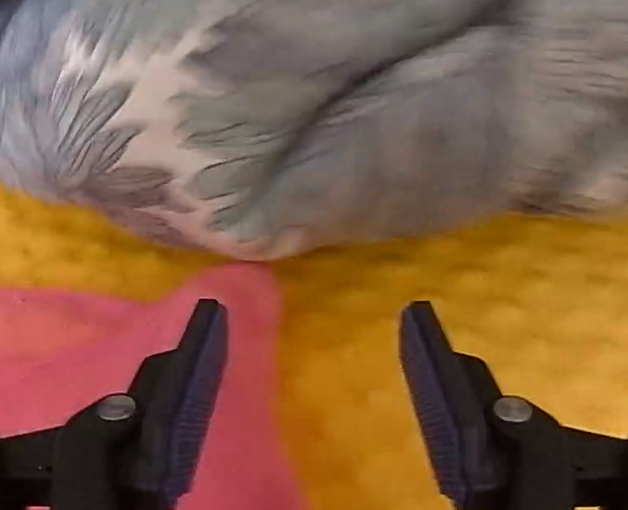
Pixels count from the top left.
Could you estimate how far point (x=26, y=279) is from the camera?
It's about 18.2cm away.
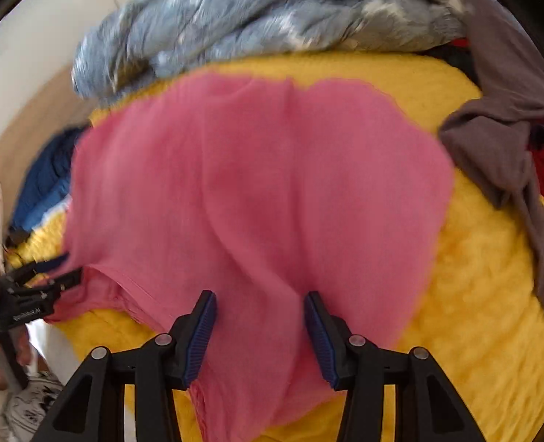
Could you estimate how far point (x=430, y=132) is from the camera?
It's about 19.0cm away.
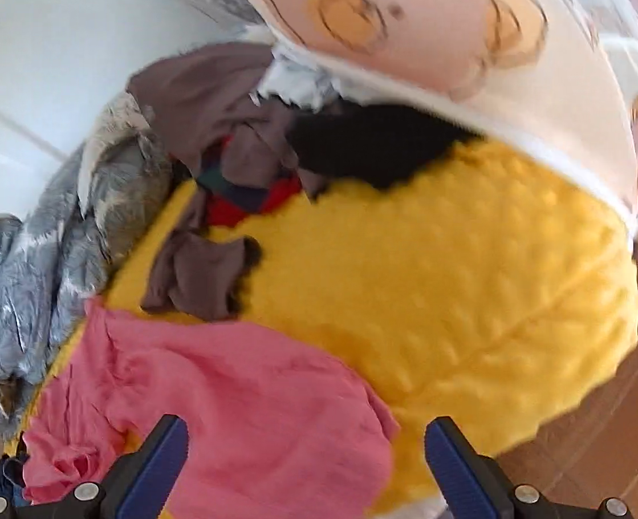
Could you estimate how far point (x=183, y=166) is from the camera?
It's about 63.3cm away.
